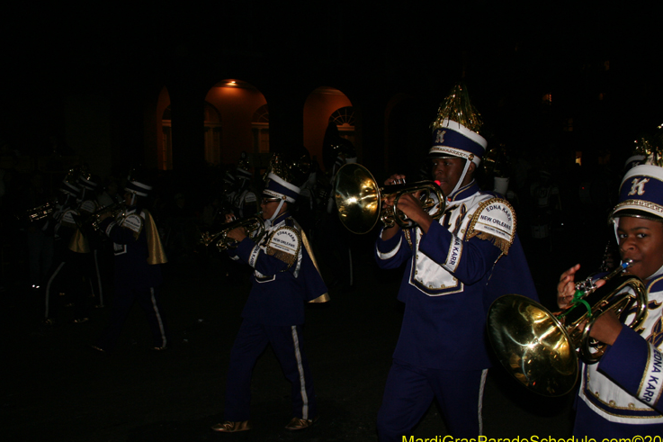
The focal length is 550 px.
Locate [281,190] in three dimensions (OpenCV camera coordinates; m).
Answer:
(-0.40, -0.24, 4.37)

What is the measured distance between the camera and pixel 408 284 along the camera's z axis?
3086 mm

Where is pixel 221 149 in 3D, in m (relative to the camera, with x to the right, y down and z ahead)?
(-4.52, -2.93, 22.54)

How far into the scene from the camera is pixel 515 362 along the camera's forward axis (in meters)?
1.83

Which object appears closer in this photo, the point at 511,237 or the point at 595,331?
the point at 595,331

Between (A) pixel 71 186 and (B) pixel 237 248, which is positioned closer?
(B) pixel 237 248

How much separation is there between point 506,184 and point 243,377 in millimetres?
3916

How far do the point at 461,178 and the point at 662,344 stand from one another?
1452 mm

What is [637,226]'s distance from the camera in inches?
76.2

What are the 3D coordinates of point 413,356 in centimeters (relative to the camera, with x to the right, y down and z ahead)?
(43, 71, 288)

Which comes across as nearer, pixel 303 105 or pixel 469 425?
pixel 469 425

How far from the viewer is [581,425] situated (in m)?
2.12

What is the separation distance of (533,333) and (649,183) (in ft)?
2.27

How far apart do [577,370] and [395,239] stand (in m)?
1.63

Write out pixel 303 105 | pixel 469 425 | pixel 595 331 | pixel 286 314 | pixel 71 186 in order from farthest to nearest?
pixel 303 105 > pixel 71 186 > pixel 286 314 > pixel 469 425 > pixel 595 331

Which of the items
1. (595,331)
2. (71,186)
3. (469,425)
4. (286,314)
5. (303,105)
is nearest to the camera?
(595,331)

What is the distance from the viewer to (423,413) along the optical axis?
9.60 ft

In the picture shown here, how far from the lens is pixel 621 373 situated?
1753mm

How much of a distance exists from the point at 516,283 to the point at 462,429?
31.9 inches

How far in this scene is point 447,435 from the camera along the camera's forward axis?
4.11m

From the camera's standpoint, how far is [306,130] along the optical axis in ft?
76.2

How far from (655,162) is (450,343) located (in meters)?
1.32

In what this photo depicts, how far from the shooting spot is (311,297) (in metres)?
4.35
